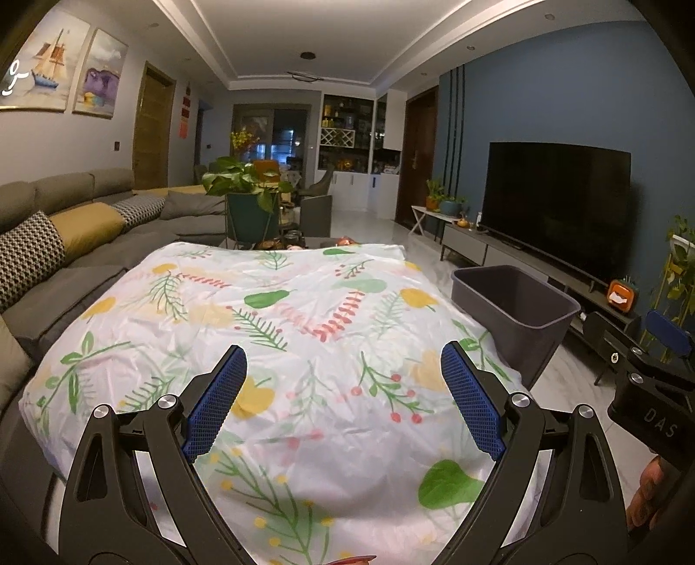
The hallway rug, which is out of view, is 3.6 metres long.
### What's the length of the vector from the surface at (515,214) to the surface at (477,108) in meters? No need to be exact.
1.4 m

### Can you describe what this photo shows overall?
This is a living room seen past the jaws of a gripper, with a large white cloth printed with leaves and fruit spread out in the middle. A long grey sofa with cushions runs along the left, and a black television stands against a blue wall on the right. Further back are potted plants, a dining area and a lit cabinet.

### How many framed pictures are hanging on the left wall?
There are two framed pictures on the left wall.

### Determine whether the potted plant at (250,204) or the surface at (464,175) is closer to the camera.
the potted plant at (250,204)

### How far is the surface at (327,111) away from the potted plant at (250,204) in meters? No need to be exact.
4.7 m

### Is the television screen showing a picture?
No, it's dark.

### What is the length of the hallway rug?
The hallway rug is 3.6 metres long.

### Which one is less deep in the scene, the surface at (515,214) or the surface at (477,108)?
the surface at (515,214)

